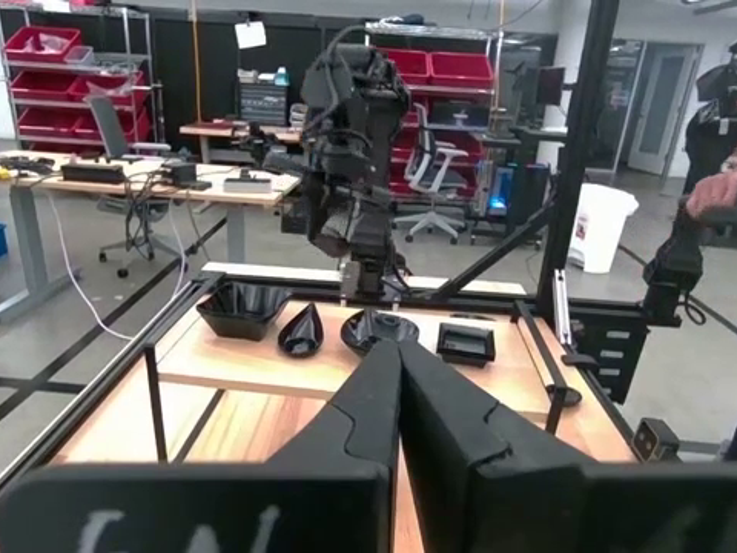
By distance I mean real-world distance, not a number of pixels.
Between the spot at pixel (x=599, y=245) and the spot at pixel (x=34, y=381), the distance is 3.43 metres.
Between the spot at pixel (x=34, y=381) and the spot at pixel (x=630, y=206), the more distant from the lens is the spot at pixel (x=630, y=206).
The 3D distance between the spot at pixel (x=630, y=206) and the spot at pixel (x=487, y=495) comes to 3.85 metres.
Of the spot at pixel (x=287, y=418) and the spot at pixel (x=599, y=245), the lower depth value goes to the spot at pixel (x=287, y=418).
The image puts the spot at pixel (x=458, y=324) at a depth of 0.60 metres.
Looking at the spot at pixel (x=487, y=495) and the spot at pixel (x=660, y=375), what sits nearer the lens is the spot at pixel (x=487, y=495).
The direct distance between the spot at pixel (x=458, y=324) and the spot at pixel (x=287, y=418) works out to 0.26 metres.
